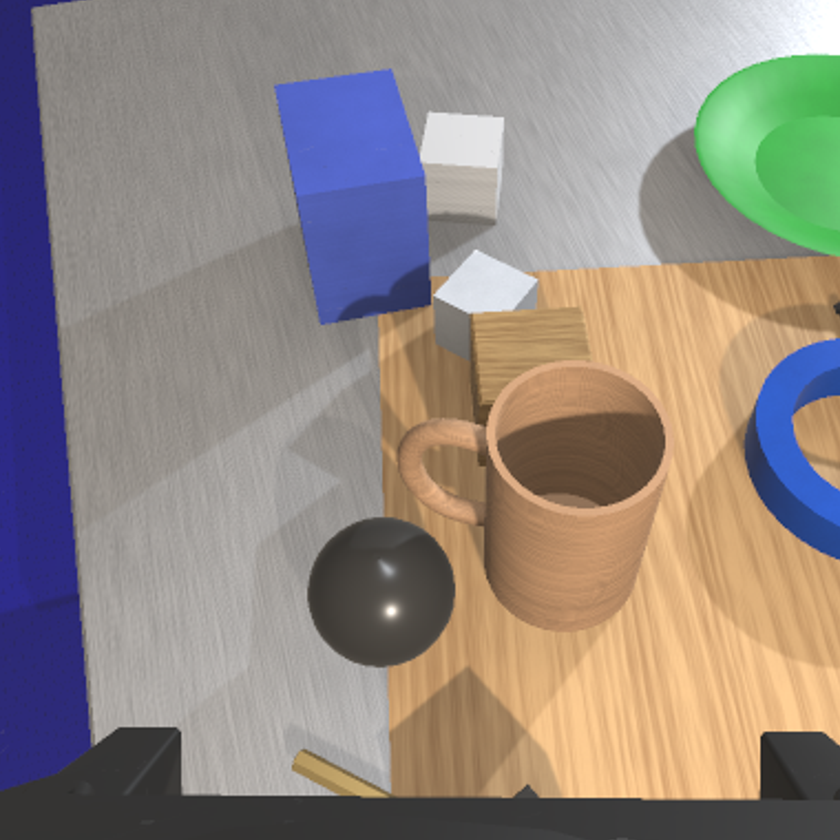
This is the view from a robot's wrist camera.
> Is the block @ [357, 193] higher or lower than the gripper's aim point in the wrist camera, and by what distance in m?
Up by 0.111 meters
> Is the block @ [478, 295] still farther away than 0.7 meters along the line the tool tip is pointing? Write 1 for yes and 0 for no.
0
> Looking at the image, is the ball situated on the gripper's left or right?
Left
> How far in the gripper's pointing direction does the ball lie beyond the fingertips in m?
~0.239 meters
